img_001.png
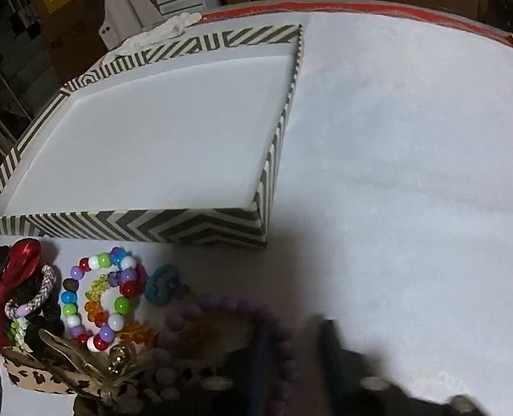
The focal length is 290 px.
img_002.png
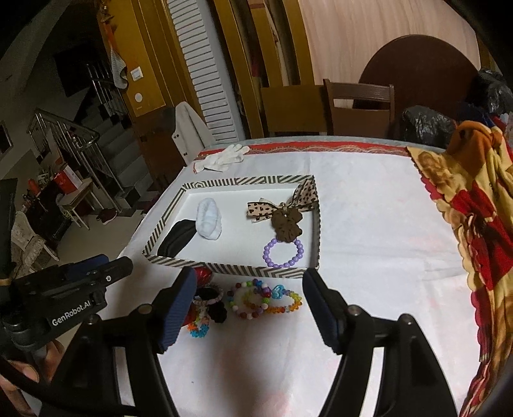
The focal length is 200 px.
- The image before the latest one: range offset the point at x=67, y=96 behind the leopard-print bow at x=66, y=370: 0.227m
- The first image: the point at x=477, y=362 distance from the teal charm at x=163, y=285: 0.165m
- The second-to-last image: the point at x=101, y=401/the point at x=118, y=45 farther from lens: The point at x=118, y=45
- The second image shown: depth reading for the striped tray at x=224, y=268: 0.305m
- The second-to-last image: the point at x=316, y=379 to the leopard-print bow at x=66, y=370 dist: 0.124m
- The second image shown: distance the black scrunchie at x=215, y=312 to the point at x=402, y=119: 1.027m
